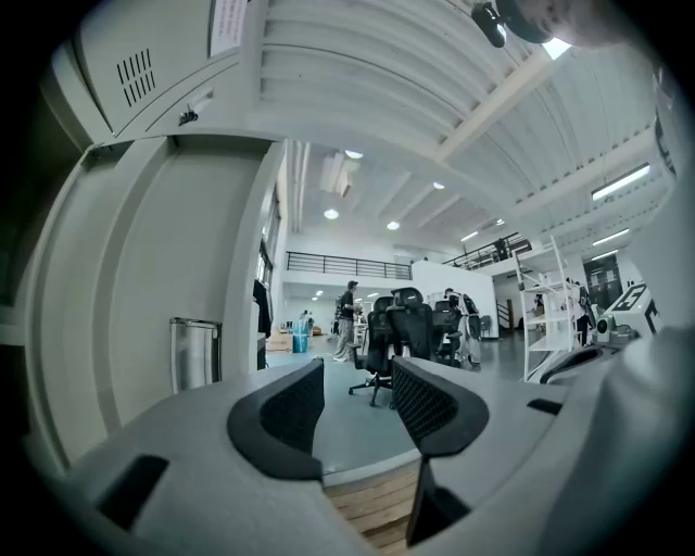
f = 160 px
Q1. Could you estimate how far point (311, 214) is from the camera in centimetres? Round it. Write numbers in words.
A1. five hundred sixty-six centimetres

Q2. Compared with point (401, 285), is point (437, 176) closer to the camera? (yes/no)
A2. yes

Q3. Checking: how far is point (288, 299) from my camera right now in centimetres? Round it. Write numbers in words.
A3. five hundred sixty-one centimetres

